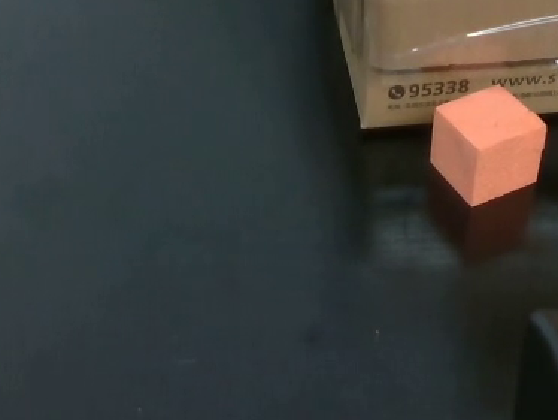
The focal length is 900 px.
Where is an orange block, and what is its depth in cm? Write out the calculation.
Position in the image: (487, 135)
Edges: (433, 165), (543, 123)
Apparent size = √((543 - 433)² + (165 - 123)²) = 118 px
Physical size ≈ 5.5 cm
Distance = focal length × physical size / apparent size = 900 × 5.5 / 118 = 41.9 cm
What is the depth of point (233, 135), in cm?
46.6
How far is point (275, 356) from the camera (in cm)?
36.1
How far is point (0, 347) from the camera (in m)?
0.375
